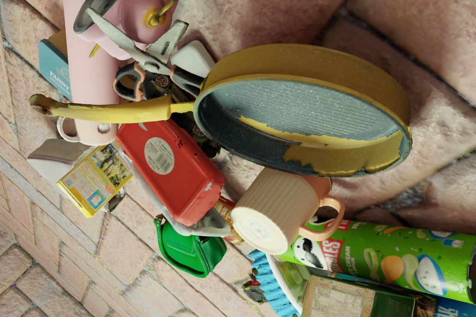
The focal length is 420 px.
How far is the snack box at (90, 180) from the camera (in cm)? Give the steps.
Edge pixels: (63, 192), (116, 144)
Real size ≈ 13.3 cm
Size in the image = √((116 - 63)² + (192 - 144)²) = 72 px
Distance = focal length · real size / size in the image = 420 · 13.3 / 72 = 77.6 cm
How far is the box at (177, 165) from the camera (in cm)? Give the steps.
Edge pixels: (130, 102), (221, 236)
Real size ≈ 21.1 cm
Size in the image = √((221 - 130)² + (236 - 102)²) = 162 px
Distance = focal length · real size / size in the image = 420 · 21.1 / 162 = 54.7 cm
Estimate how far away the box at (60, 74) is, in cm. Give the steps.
Edge pixels: (53, 34), (131, 87)
Real size ≈ 14.9 cm
Size in the image = √((131 - 53)² + (87 - 34)²) = 94 px
Distance = focal length · real size / size in the image = 420 · 14.9 / 94 = 66.6 cm
